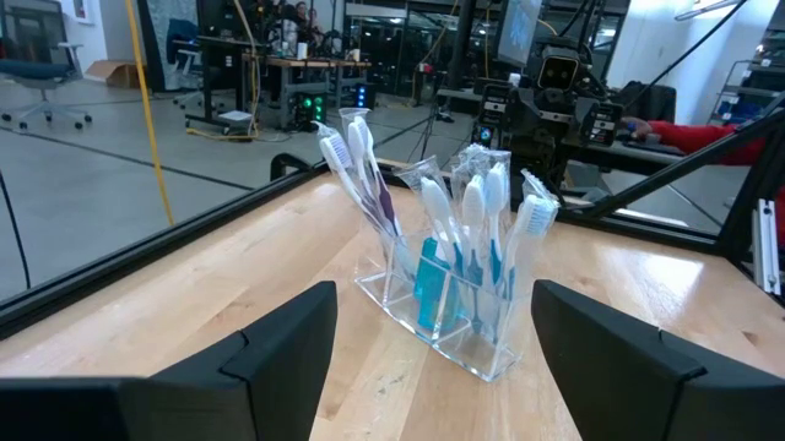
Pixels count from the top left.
Laterally, the toothbrush at pixel (478, 200) lies away from the gripper tips by 4.9 cm right.
Along the tool axis, the toothbrush at pixel (478, 200) sits beyond the tool tip by 18.0 cm.
